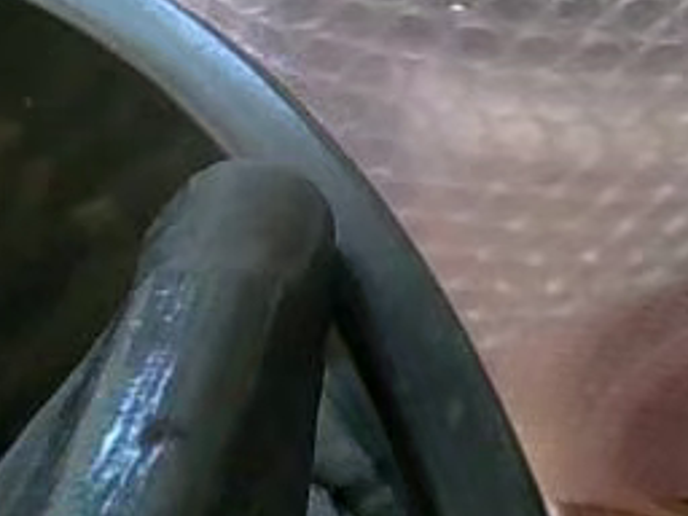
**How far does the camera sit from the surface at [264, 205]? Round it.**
10 cm

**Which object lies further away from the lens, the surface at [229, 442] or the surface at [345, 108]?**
the surface at [345, 108]

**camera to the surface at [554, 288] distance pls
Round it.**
20 cm

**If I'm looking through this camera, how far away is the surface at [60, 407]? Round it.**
7 cm

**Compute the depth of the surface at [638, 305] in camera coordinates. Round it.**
22 cm

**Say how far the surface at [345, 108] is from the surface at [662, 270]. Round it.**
7 cm

